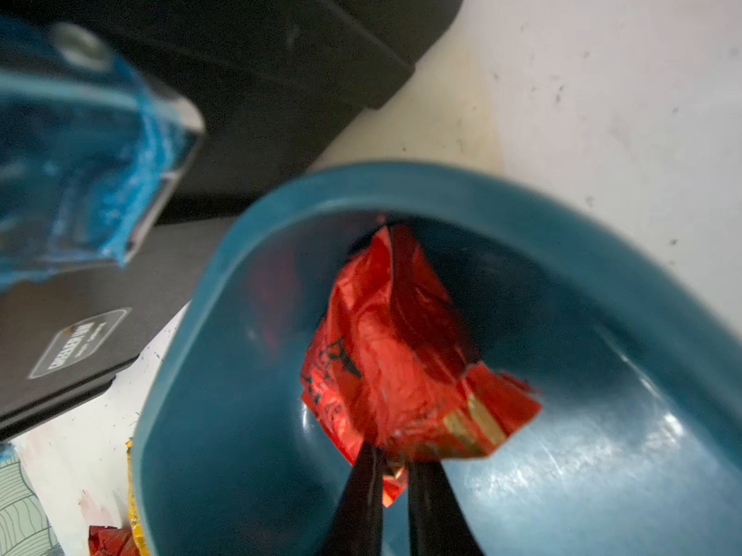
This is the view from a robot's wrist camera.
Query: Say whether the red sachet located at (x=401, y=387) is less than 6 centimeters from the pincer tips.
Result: Yes.
